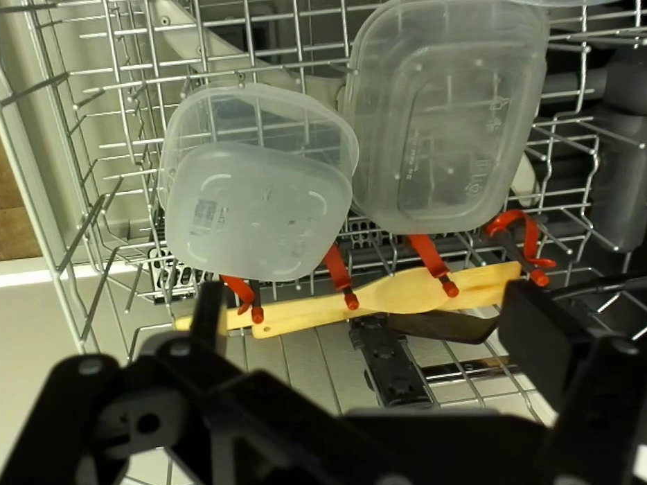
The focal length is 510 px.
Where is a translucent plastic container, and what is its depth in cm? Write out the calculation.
Location: (255, 192)
Edges: (160, 165), (351, 197)
Span in the image = sqrt((351 - 160)^2 + (197 - 165)^2) = 194 px
Actual span ≈ 16.3 cm
Distance = focal length * actual span / span in the image = 510 * 16.3 / 194 = 42.9 cm
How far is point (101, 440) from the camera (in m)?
0.096
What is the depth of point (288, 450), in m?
0.079
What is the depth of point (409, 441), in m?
0.089
